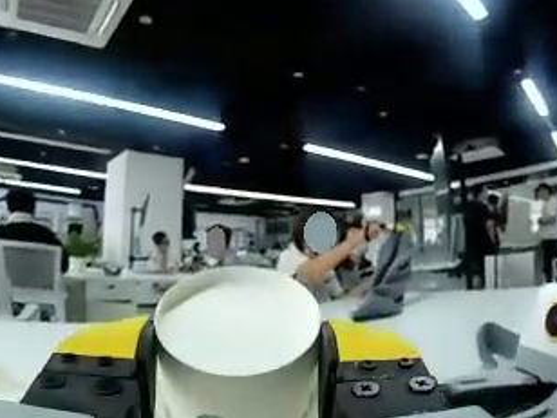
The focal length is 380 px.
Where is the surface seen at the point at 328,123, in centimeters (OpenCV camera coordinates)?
(59.0, -98.3, 439.4)

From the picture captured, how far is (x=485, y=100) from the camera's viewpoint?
373.4 centimetres

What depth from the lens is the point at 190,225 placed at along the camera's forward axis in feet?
16.774

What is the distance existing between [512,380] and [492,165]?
5.746 meters

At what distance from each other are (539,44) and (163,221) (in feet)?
15.761

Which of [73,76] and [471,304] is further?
[73,76]

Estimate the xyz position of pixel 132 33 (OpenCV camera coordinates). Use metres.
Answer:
(-1.146, -1.362, 2.632)

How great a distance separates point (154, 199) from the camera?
490.8 centimetres

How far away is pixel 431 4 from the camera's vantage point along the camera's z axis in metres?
2.358

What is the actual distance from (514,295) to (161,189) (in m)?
4.504

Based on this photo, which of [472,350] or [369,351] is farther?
[472,350]

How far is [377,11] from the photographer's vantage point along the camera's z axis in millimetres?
2476

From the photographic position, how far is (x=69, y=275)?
2.350 metres

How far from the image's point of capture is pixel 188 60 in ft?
10.051

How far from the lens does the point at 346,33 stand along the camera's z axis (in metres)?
2.739

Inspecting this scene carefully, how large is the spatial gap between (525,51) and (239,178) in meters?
3.894

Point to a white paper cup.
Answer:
(237, 393)

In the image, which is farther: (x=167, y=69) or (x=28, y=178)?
(x=28, y=178)
